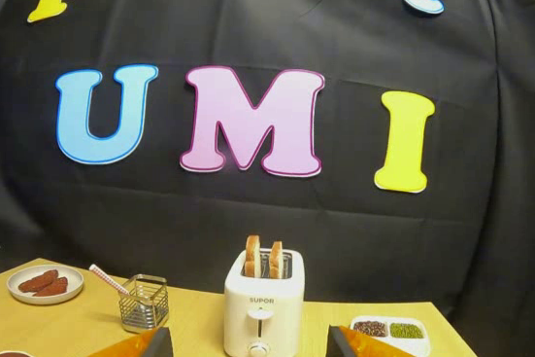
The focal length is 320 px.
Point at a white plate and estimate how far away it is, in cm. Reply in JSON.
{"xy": [36, 270], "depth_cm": 69.8}
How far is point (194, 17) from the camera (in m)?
0.74
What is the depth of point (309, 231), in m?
0.79
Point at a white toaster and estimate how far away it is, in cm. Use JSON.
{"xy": [260, 298], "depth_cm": 44.0}
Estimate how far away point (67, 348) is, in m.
0.43
